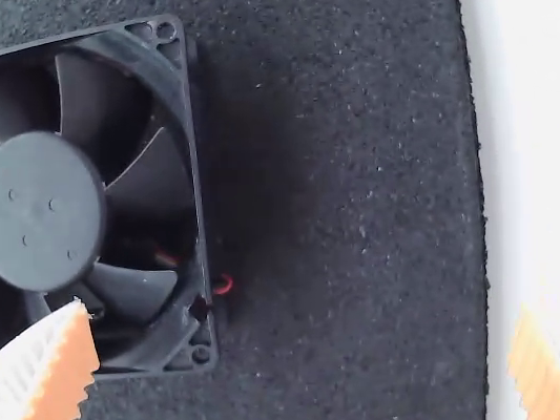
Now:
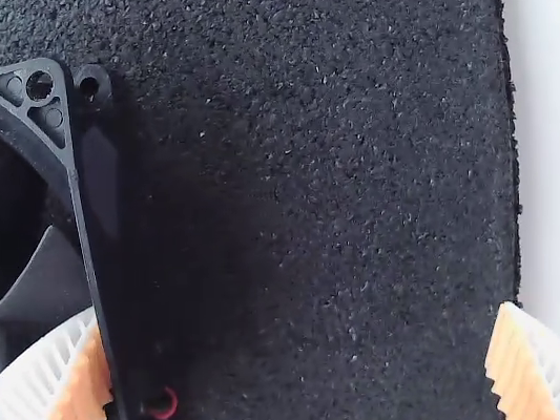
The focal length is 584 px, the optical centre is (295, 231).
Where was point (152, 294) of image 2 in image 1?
[217, 199]
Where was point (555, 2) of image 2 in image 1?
[499, 0]
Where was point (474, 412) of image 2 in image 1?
[459, 304]
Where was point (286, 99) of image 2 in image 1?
[314, 63]
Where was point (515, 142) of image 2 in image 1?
[472, 95]
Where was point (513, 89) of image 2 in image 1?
[469, 59]
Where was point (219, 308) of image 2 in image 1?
[265, 209]
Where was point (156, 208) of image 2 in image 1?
[223, 136]
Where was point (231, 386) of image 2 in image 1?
[272, 274]
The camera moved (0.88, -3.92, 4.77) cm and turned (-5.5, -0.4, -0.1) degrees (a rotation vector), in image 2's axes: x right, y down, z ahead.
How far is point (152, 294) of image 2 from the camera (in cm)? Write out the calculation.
Match in image 1: (217, 199)
Lens distortion: small
Corrected for the turn = (217, 199) rotated by (5.5, 0.4, 0.1) degrees = (220, 142)
Parallax in y = 142 − 294 = -152 px
Pixels from centre = 142 − 231 = -89 px
Depth = (focal length × move down − pixels from centre × move ahead) / parallax = (584 × (-3.92) − (-89) × 4.77) / (-152) = (-2289.28 − (-424.53)) / (-152) = -1864.75 / (-152) = 12.3 cm
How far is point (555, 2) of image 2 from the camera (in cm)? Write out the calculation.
Match in image 1: (499, 0)
Lens distortion: too large to triangulate
Depth ≈ 11.2 cm
